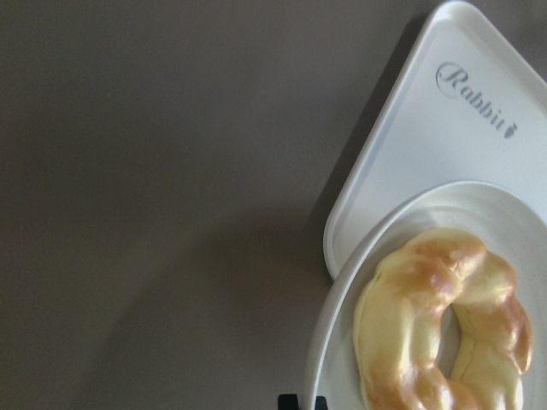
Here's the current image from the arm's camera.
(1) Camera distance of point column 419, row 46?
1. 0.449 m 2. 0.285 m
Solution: 2.
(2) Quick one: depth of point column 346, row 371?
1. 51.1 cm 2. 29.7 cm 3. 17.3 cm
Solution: 3.
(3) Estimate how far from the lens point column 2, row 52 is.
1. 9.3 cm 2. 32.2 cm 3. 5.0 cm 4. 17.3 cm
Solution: 4.
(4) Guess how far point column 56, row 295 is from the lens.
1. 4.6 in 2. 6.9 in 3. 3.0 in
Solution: 2.
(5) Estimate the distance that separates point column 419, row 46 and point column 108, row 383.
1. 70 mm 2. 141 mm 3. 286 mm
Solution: 3.
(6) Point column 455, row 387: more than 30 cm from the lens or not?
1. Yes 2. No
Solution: 2.
